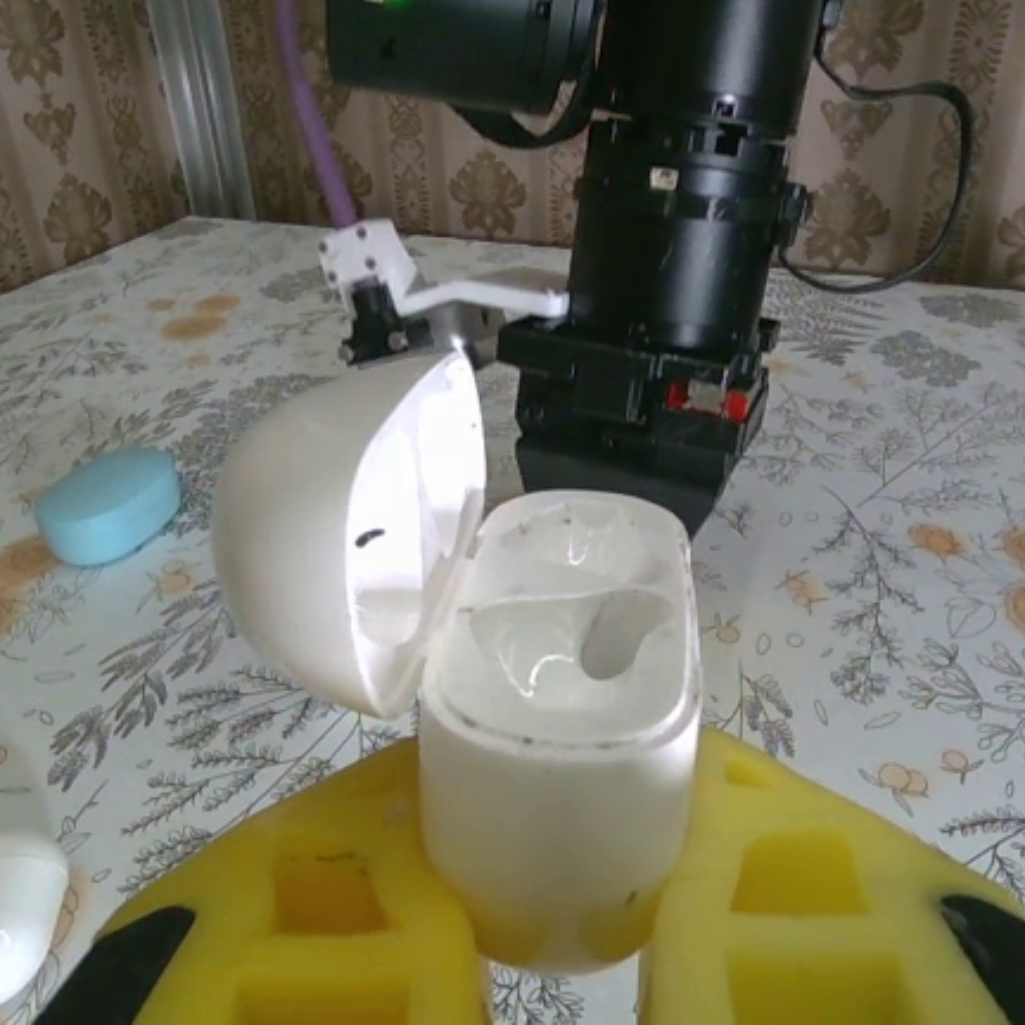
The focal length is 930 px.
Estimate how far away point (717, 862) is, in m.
0.069
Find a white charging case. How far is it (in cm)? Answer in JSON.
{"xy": [563, 765], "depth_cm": 6.2}
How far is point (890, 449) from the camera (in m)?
0.430
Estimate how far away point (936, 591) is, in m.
0.340
